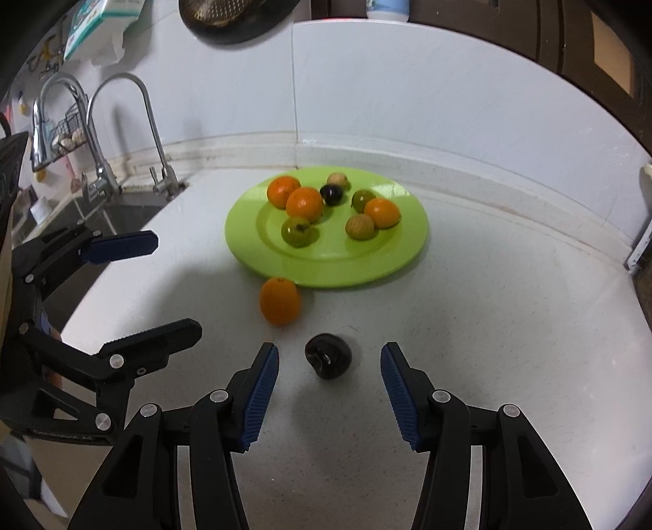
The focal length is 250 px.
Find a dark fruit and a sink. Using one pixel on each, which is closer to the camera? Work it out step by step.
Dark fruit: pixel (328, 356), depth ≈ 14.7 cm
Sink: pixel (122, 212), depth ≈ 37.0 cm
Compare the depths: 14.7 < 37.0
Closer: dark fruit
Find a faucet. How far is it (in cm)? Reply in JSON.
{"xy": [152, 122], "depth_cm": 26.4}
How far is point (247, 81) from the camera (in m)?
0.28
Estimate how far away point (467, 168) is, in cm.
29.3
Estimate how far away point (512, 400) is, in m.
0.14
